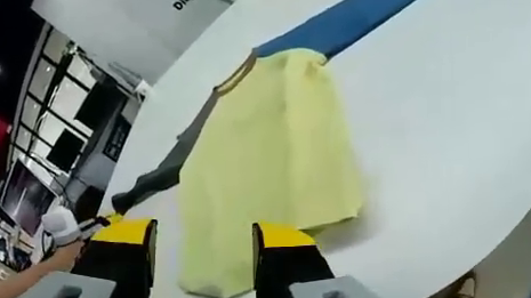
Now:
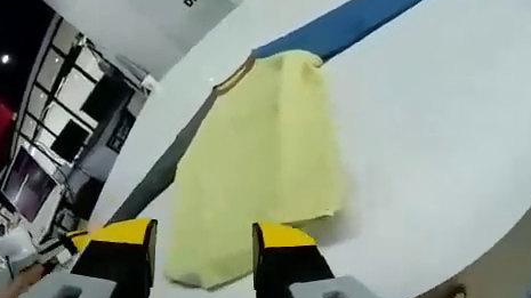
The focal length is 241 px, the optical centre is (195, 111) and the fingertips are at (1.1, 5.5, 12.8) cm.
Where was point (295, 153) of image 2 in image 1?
[306, 154]
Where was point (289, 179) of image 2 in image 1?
[299, 182]
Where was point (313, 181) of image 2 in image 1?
[328, 183]
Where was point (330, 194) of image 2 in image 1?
[343, 196]
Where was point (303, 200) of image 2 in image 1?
[315, 203]
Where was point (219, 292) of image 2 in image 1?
out of view
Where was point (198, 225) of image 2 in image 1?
[206, 231]
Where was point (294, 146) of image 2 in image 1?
[304, 147]
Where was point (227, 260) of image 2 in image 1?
[242, 269]
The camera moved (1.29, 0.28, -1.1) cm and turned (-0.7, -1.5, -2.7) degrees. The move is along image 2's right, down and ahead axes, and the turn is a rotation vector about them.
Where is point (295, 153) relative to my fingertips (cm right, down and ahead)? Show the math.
In image 1: (306, 154)
Lens distortion: too large to triangulate
Depth ≈ 23.3 cm
Right of the camera ≈ 10.3 cm
Down from the camera ≈ 4.4 cm
Offset = (right, down, depth) - fingertips = (10.3, 4.4, 23.3) - (1.1, 5.5, 12.8) = (9.2, -1.1, 10.5) cm
Would closing now pinch that exact spot? no
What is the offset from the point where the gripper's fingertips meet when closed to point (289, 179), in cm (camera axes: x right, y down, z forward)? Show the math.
In image 1: (299, 182)
Lens distortion: too large to triangulate
Depth ≈ 21.0 cm
Right of the camera ≈ 8.9 cm
Down from the camera ≈ 6.5 cm
Offset = (right, down, depth) - fingertips = (8.9, 6.5, 21.0) - (1.1, 5.5, 12.8) = (7.8, 1.0, 8.2) cm
Would closing now pinch that exact spot? no
